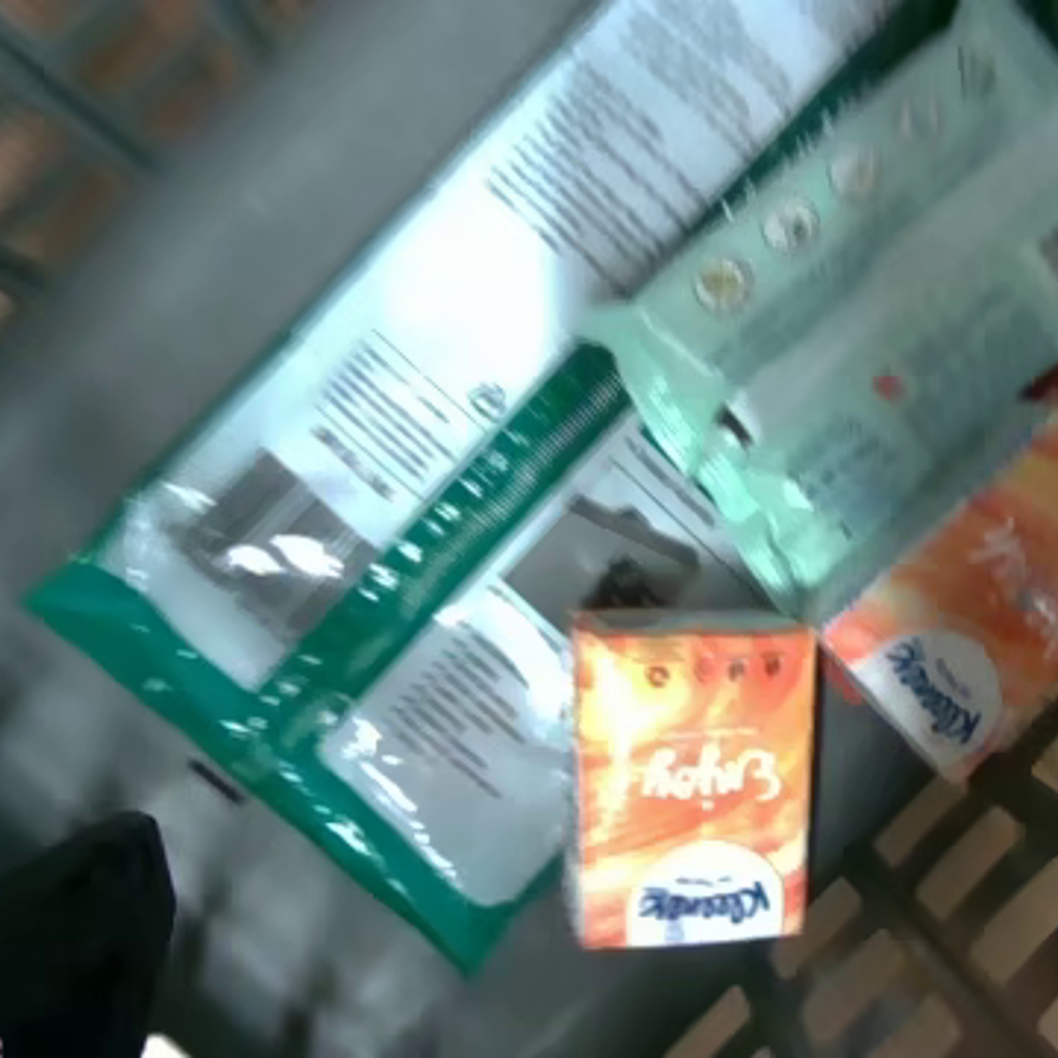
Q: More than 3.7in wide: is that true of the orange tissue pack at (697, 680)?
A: No.
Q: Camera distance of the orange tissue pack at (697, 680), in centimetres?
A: 20.5cm.
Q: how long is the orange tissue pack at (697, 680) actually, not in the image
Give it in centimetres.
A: 7.5cm.
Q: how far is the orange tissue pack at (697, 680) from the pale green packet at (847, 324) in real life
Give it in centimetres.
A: 8.5cm.
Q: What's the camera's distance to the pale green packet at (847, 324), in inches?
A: 8.3in.
